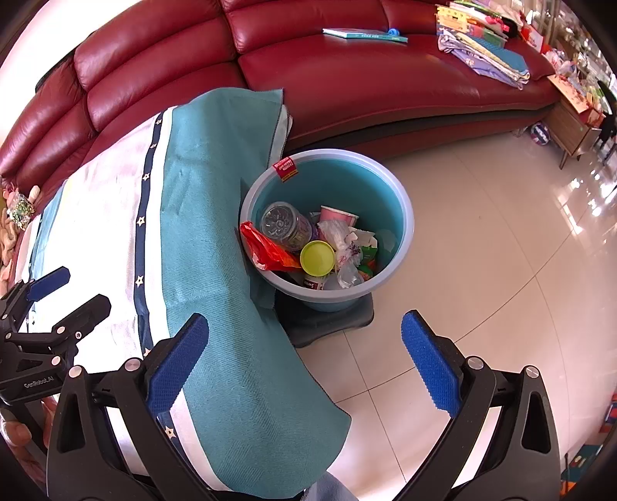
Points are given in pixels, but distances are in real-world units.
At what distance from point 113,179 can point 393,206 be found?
50.2 cm

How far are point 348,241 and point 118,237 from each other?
0.362 m

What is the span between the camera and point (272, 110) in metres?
0.445

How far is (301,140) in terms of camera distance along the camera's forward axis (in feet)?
1.706

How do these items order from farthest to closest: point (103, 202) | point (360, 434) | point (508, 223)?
point (508, 223)
point (360, 434)
point (103, 202)

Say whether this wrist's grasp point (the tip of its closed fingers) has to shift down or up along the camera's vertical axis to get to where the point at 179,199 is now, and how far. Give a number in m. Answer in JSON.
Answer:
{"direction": "up", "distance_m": 0.100}

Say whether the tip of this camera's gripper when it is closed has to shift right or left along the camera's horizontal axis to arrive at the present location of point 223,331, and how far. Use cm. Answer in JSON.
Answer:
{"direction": "left", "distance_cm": 7.7}

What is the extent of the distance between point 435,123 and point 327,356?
79.2 centimetres

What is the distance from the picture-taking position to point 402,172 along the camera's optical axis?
0.834 meters

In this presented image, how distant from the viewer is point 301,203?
0.429 meters

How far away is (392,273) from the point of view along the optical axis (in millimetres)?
262

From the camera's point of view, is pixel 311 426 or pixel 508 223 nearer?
pixel 311 426

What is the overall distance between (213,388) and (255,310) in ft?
0.310

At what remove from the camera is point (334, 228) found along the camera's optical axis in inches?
14.28

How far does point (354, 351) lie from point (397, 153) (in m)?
0.637

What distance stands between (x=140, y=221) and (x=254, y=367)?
24.7 cm

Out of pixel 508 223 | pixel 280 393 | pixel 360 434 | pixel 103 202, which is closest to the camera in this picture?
pixel 280 393

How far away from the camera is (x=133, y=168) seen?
0.327 m

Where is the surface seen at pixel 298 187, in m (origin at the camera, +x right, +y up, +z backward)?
(-0.012, 0.105, -0.395)

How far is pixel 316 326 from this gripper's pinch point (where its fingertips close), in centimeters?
47.4

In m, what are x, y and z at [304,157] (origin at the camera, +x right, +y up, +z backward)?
(0.000, 0.142, -0.352)

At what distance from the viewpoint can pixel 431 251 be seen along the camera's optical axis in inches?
27.48

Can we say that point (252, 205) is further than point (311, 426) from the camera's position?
Yes

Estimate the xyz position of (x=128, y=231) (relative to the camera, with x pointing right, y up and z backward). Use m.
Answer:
(-0.252, 0.024, -0.268)

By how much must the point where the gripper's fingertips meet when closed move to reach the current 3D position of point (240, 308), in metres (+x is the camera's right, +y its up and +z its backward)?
(-0.063, -0.020, -0.086)

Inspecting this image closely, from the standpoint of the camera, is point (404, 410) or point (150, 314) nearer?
point (150, 314)

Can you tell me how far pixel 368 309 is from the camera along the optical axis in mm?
603
